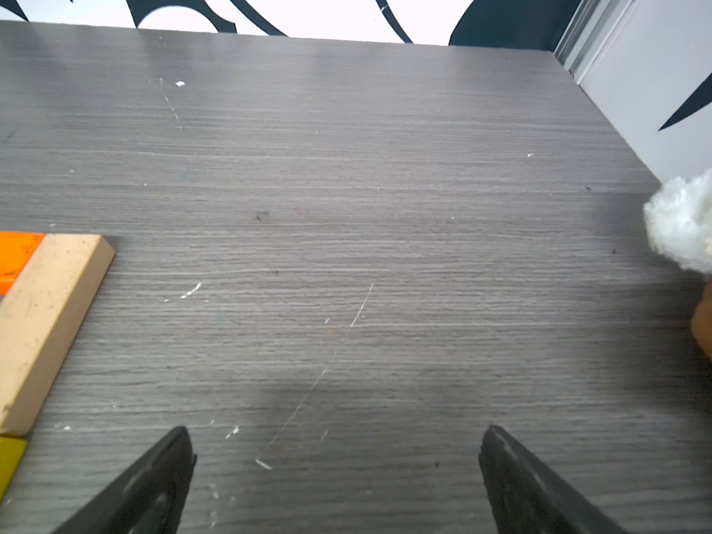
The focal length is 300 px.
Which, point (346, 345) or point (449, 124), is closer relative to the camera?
point (346, 345)

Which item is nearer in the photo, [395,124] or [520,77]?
[395,124]

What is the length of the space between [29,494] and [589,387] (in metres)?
0.242

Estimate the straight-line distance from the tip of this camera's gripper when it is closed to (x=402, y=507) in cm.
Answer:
4.7

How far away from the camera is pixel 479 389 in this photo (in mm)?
142

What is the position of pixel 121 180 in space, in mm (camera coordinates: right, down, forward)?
(-161, -56, 199)

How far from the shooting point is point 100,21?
34.8 centimetres

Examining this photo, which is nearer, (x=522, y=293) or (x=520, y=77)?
(x=522, y=293)

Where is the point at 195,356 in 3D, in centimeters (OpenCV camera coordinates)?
(-7.7, 4.0, 14.0)

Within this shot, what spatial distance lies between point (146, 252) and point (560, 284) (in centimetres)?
24.3

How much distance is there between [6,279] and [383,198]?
0.211 m

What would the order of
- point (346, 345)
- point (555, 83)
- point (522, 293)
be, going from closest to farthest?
1. point (346, 345)
2. point (522, 293)
3. point (555, 83)

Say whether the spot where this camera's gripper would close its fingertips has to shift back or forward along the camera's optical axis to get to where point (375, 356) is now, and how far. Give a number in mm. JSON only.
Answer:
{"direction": "forward", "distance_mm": 52}

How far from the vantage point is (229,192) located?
0.655 feet

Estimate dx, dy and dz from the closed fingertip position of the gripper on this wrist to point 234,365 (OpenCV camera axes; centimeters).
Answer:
(-5.5, -0.8, 4.4)

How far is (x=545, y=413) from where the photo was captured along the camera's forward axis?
0.456 ft

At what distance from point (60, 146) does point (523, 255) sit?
33.5 cm

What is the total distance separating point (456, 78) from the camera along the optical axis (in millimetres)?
320

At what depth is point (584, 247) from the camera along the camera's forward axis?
19.9 cm

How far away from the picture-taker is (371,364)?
14.5 centimetres

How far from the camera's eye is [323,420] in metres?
0.130

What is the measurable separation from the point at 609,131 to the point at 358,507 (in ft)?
1.151

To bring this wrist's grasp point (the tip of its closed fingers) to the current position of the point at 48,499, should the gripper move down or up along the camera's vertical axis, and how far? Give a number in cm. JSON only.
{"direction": "down", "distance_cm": 3.1}

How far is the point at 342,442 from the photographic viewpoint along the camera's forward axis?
0.126 meters

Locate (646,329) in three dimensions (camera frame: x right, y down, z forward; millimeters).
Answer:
(157, 32, 167)

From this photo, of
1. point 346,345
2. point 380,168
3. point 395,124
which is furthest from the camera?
point 395,124
